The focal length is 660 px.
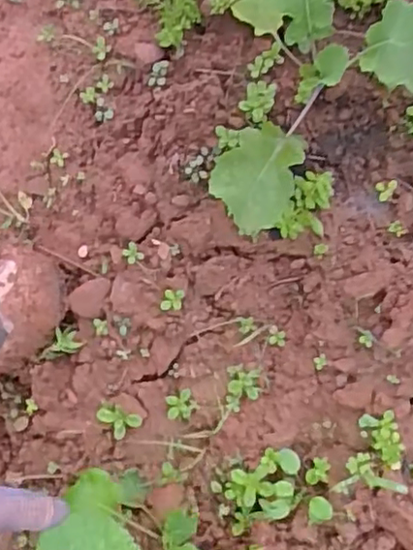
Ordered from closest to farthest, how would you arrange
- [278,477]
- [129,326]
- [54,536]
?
[54,536] → [278,477] → [129,326]

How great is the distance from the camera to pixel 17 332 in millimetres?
570

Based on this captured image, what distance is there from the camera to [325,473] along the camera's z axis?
20.15 inches

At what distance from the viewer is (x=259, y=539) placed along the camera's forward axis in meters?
0.528

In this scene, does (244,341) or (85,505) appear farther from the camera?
(244,341)

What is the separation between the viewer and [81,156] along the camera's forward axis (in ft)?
2.078

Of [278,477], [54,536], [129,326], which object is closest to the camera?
[54,536]

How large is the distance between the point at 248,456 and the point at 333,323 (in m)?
0.125

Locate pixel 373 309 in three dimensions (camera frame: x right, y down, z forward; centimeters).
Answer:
(12.5, 2.6, 49.6)

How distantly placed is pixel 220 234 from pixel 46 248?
169 mm

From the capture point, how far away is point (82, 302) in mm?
580

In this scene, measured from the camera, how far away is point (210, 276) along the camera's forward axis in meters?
0.545

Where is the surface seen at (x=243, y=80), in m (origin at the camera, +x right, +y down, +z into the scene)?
(0.030, -0.158, 0.537)

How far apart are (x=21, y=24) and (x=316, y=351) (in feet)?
1.577

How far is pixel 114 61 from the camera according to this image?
59.3 cm

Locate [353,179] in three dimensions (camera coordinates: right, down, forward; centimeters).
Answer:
(11.9, -7.7, 53.6)

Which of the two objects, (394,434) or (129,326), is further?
(129,326)

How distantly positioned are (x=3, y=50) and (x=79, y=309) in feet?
1.064

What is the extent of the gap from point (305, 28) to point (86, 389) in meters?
0.345

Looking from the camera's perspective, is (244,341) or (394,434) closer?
(394,434)

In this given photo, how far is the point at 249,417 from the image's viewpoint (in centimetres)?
54.5

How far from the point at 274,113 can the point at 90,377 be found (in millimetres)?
273

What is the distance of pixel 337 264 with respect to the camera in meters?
0.522
